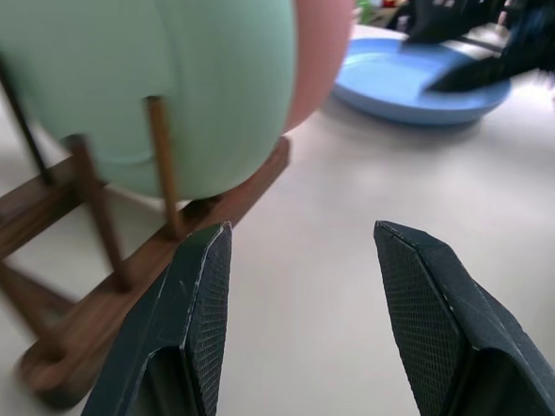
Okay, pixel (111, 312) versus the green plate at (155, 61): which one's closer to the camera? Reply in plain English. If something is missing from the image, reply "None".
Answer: That would be the green plate at (155, 61).
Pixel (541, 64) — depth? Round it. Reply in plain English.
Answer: That's 10 in.
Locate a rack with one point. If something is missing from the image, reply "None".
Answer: (139, 274)
